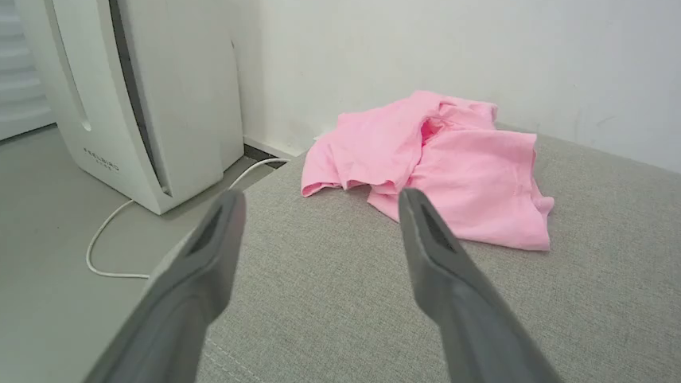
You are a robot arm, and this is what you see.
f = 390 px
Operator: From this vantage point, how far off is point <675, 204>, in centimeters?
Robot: 38.7 centimeters
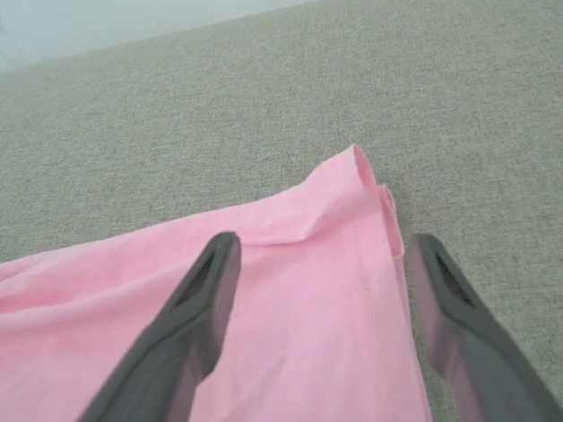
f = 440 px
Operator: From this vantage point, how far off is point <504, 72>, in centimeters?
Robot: 23.2 centimeters
